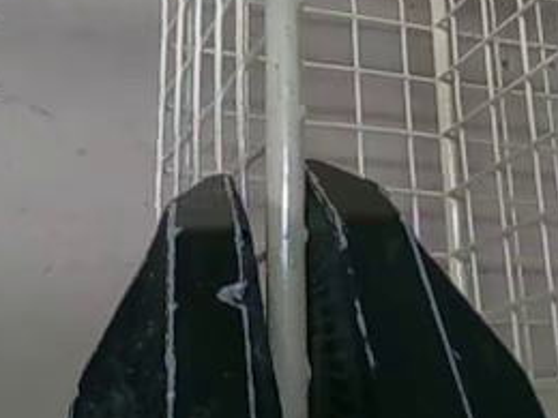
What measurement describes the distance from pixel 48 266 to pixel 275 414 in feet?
0.409

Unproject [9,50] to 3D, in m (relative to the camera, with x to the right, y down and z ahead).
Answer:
(-0.062, -0.036, 0.186)

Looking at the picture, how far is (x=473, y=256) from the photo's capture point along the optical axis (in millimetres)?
207

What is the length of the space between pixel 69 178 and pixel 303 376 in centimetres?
12.2

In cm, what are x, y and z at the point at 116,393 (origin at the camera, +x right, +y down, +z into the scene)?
(-1.2, 1.4, 6.5)

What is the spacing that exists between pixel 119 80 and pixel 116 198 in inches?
1.12

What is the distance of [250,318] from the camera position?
2.74 inches

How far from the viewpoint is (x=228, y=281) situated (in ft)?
0.236

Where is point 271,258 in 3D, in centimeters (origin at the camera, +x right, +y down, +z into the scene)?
(-0.1, 0.4, 7.8)

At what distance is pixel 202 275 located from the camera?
72 millimetres

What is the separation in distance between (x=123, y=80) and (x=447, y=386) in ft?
0.473

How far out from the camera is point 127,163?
0.626 ft

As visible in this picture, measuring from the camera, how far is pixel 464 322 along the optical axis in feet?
0.235

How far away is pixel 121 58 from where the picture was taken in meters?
0.196

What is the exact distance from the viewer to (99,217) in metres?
0.186

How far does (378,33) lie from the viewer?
0.219 metres
